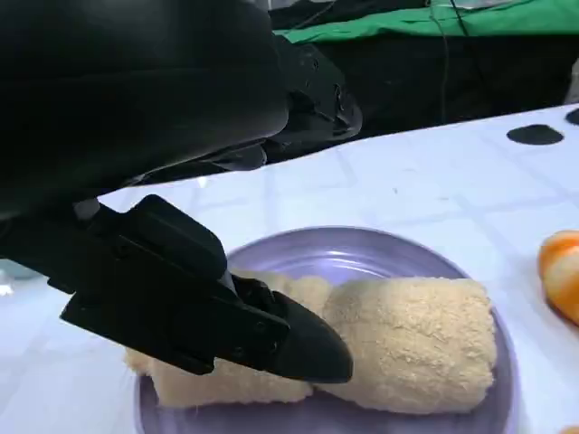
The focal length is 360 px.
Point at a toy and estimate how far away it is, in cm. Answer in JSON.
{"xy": [561, 277], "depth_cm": 20.2}
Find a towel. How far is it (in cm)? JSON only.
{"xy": [407, 344], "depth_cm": 14.9}
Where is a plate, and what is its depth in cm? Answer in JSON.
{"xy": [363, 249], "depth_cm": 27.1}
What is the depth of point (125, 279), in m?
0.083
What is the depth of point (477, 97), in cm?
71.7
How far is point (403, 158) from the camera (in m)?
0.415
